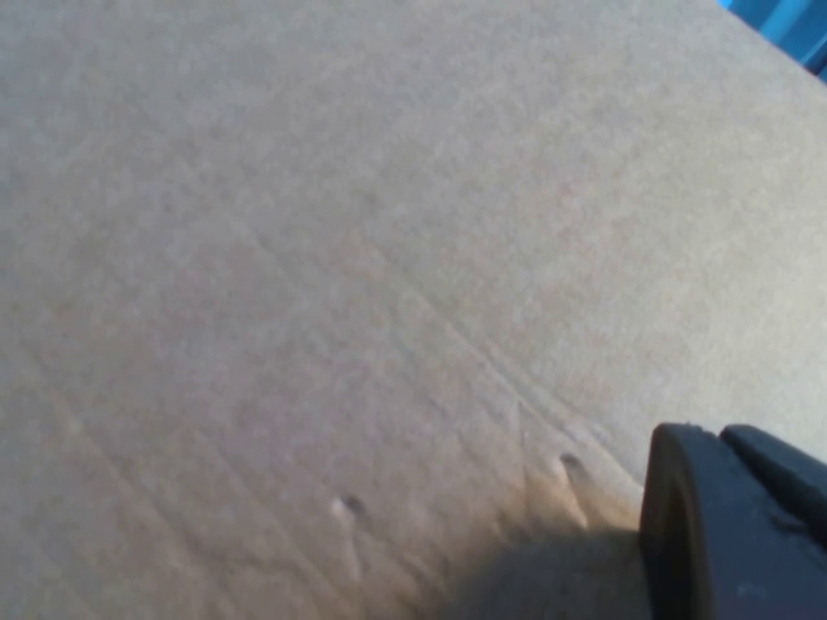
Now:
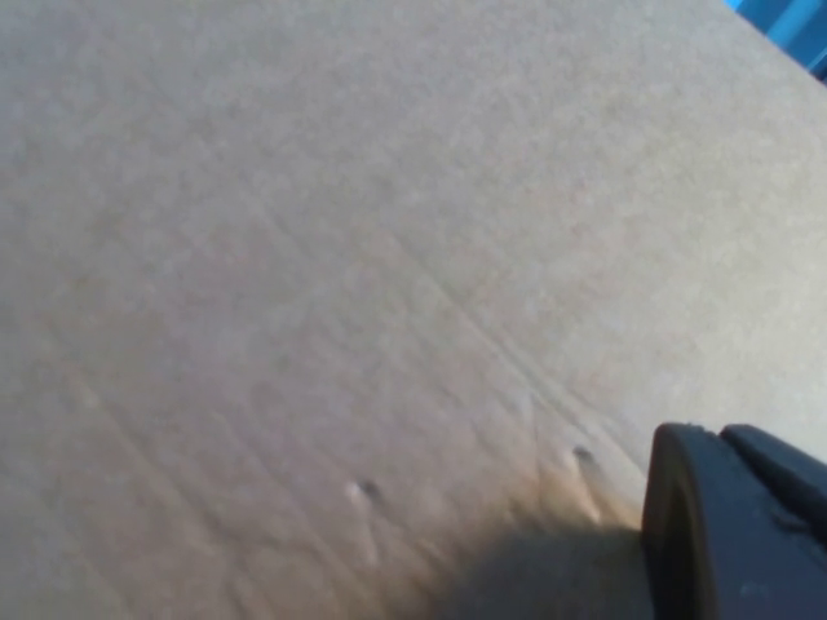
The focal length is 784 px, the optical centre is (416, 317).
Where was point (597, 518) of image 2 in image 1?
[586, 524]
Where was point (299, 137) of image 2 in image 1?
[281, 154]
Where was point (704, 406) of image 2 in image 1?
[696, 407]
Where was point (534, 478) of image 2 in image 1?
[521, 486]
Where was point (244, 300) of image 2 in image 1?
[228, 319]
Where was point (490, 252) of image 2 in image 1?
[475, 261]
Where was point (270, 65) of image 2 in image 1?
[252, 83]
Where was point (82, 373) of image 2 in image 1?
[66, 399]
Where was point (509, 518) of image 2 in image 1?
[496, 528]
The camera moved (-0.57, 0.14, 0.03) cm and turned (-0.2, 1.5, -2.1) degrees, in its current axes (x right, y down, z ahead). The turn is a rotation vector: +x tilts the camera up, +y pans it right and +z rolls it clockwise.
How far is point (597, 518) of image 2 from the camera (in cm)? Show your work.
In image 1: (586, 524)
Lens distortion: small
Corrected for the turn = (586, 524) rotated by (0.2, -1.5, 2.1) degrees = (557, 526)
Disparity in x = 557 − 597 = -40 px
Pixels from centre = 557 − 416 = 141 px
Depth = (focal length × move right − pixels from centre × move ahead) / disparity = (784 × (-0.57) − 141 × 0.03) / (-40) = (-446.88 − 4.23) / (-40) = -451.11 / (-40) = 11.3 cm
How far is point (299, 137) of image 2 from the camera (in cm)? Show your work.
In image 1: (281, 154)
Lens distortion: small
Corrected for the turn = (281, 154) rotated by (0.2, -1.5, 2.1) degrees = (266, 145)
Disparity in x = 266 − 299 = -33 px
Pixels from centre = 266 − 416 = -150 px
Depth = (focal length × move right − pixels from centre × move ahead) / disparity = (784 × (-0.57) − (-150) × 0.03) / (-33) = (-446.88 − (-4.5)) / (-33) = -442.38 / (-33) = 13.4 cm
